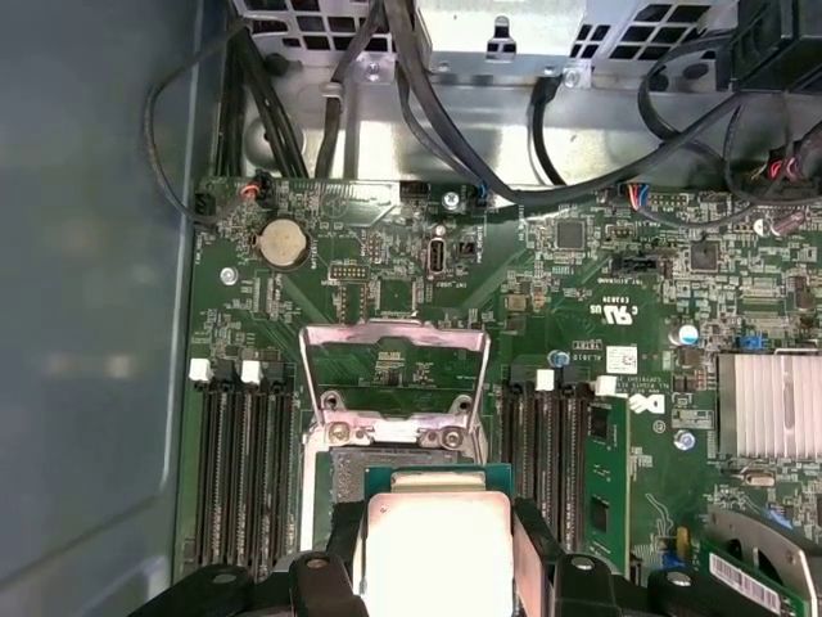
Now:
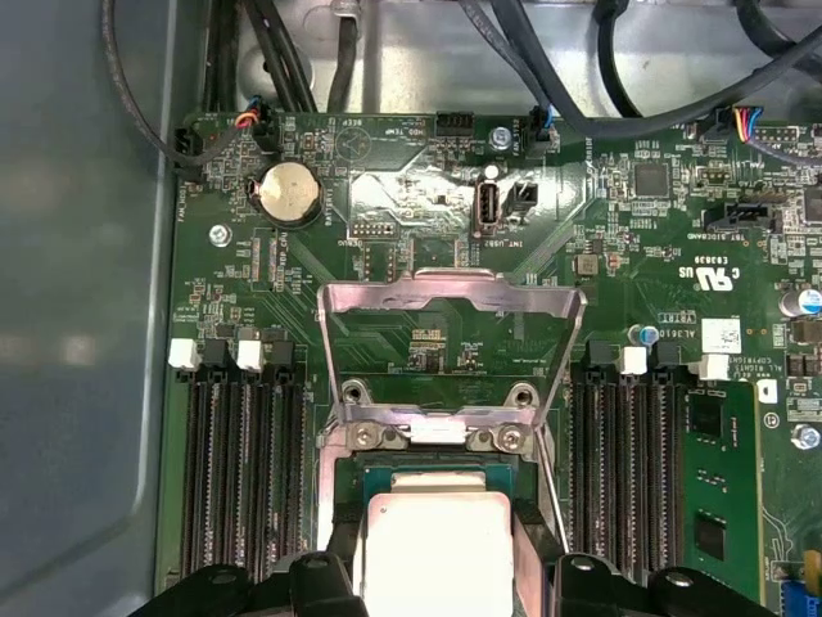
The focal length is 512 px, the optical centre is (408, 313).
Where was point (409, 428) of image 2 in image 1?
[373, 429]
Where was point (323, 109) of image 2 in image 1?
[311, 170]
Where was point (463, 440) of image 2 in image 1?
[415, 439]
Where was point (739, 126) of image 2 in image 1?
[631, 199]
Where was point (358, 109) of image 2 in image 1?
[340, 172]
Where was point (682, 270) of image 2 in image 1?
[592, 307]
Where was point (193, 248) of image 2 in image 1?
[207, 285]
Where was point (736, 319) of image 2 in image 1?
[634, 347]
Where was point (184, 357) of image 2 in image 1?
[200, 373]
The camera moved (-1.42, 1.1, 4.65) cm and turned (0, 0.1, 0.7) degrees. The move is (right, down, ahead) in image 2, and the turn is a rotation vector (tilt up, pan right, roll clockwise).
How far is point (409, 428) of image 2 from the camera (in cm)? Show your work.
Match in image 1: (373, 429)
Lens distortion: small
Without the rotation = (373, 429) rotated by (0, -0.1, -0.7) degrees = (374, 429)
Disparity in x = 374 - 409 = -35 px
Pixels from centre = 374 - 408 = -34 px
Depth = (focal length × move right - pixels from centre × move ahead) / disparity = (512 × (-1.42) - (-34) × 4.65) / (-35) = (-727.04 - (-158.1)) / (-35) = -568.94 / (-35) = 16.3 cm
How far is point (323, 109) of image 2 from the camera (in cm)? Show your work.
Match in image 1: (311, 170)
Lens distortion: small
Without the rotation = (311, 170) rotated by (0, -0.1, -0.7) degrees = (308, 171)
Disparity in y = 171 - 109 = 62 px
Pixels from centre = 171 - 313 = -142 px
Depth = (focal length × move down - pixels from centre × move ahead) / disparity = (512 × 1.1 - (-142) × 4.65) / 62 = (563.2 - (-660.3)) / 62 = 1223.5 / 62 = 19.7 cm
